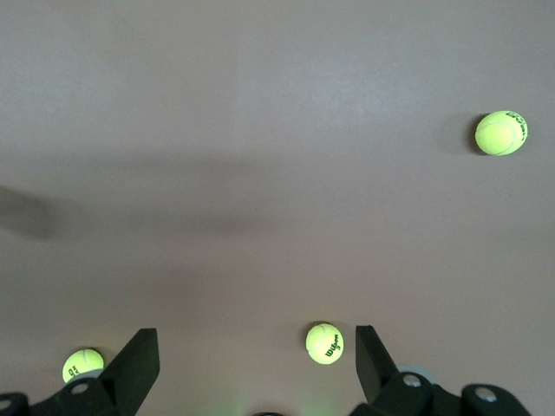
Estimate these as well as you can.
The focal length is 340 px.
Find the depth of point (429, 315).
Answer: Close to 62.5 centimeters.
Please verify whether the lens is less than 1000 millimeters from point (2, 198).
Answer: Yes
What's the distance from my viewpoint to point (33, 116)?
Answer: 54.7 centimeters.
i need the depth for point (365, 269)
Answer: Estimated at 60.4 centimeters.
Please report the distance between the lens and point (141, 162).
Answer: About 56.4 centimeters from the camera.
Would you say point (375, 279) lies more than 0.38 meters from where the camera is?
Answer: Yes
